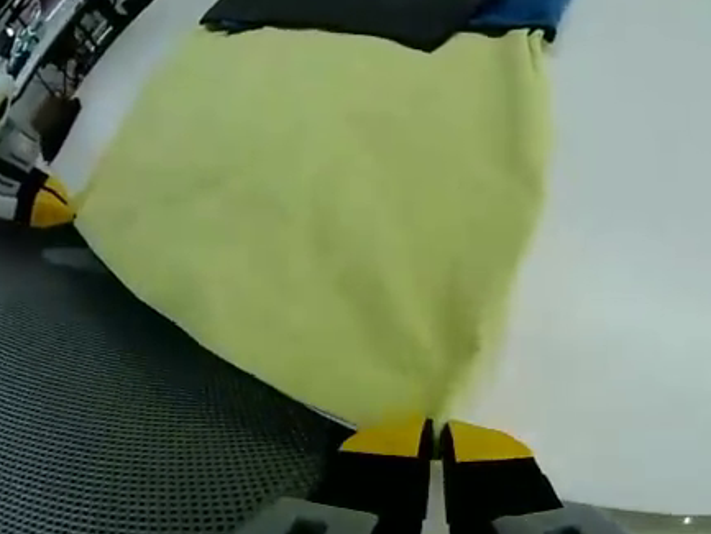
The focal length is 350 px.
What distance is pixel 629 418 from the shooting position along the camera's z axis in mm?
100

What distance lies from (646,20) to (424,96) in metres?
0.218

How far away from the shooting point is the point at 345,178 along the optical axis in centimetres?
16.7

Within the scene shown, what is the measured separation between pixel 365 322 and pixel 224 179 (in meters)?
0.121

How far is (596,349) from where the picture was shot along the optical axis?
0.370ft

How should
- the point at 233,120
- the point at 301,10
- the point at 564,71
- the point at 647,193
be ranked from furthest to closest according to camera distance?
the point at 301,10
the point at 233,120
the point at 564,71
the point at 647,193

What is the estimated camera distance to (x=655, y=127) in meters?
0.128

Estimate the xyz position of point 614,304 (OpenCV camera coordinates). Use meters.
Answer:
(0.107, 0.017, 0.115)

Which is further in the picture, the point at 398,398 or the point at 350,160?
the point at 350,160

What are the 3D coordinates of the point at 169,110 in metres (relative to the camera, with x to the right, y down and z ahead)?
(-0.161, -0.125, 0.238)

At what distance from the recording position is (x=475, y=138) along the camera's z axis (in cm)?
15.4

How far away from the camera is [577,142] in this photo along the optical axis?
0.458 ft

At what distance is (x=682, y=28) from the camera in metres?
0.138

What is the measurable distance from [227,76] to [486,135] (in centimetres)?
20.1

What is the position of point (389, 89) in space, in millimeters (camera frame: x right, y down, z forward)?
(16, -100, 178)

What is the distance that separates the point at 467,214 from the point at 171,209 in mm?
178

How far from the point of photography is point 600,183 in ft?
0.429

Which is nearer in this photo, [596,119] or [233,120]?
[596,119]

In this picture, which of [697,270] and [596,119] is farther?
[596,119]

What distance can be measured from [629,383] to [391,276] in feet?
0.371

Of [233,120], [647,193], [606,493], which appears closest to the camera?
[606,493]

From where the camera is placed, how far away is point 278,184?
6.99 inches

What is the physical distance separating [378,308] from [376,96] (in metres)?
0.118
